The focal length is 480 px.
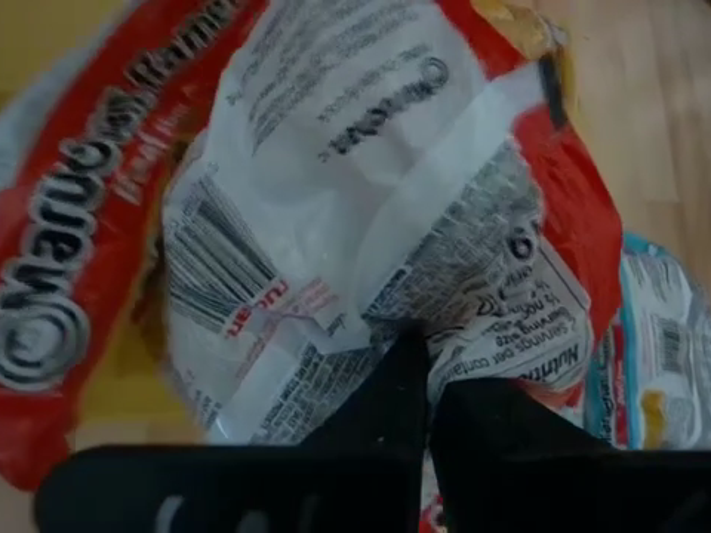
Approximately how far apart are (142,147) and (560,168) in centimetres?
8.5

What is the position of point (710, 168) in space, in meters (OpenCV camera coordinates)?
(0.301, -0.084, 0.385)

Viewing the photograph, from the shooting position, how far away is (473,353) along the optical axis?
3.38 inches

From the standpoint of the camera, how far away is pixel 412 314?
91 millimetres

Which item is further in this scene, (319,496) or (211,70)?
(211,70)

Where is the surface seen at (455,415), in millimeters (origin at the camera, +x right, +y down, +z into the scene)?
(16, 24, 76)

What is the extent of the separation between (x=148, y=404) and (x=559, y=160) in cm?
16.8

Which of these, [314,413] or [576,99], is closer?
[314,413]

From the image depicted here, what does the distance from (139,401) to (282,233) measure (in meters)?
0.127

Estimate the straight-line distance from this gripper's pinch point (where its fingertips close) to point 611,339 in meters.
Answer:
0.190

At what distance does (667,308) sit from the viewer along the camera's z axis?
26.1 centimetres

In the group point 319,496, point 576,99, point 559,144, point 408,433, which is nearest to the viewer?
point 319,496

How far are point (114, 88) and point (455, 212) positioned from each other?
0.076 metres

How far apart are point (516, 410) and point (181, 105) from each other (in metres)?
0.094

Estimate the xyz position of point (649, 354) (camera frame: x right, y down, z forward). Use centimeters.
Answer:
(15.8, 4.8, 24.6)

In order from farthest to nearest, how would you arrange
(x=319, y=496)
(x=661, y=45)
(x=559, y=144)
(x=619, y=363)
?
1. (x=661, y=45)
2. (x=619, y=363)
3. (x=559, y=144)
4. (x=319, y=496)

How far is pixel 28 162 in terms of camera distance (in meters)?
0.096

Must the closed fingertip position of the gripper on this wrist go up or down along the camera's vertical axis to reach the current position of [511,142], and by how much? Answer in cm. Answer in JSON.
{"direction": "up", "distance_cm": 4.1}

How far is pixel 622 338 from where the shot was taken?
0.819ft

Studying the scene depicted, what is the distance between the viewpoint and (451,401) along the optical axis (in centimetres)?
7.7

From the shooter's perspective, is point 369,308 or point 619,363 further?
point 619,363

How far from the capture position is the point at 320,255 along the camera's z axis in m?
0.092

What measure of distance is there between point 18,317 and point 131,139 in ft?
0.136

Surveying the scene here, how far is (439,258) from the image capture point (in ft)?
0.277

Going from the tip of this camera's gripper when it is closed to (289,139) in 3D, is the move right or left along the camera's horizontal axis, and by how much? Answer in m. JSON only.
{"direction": "left", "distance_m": 0.029}

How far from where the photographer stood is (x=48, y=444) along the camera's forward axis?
98 mm

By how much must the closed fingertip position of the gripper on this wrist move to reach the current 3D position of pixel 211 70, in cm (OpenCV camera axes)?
(-5.0, -6.5, 0.4)
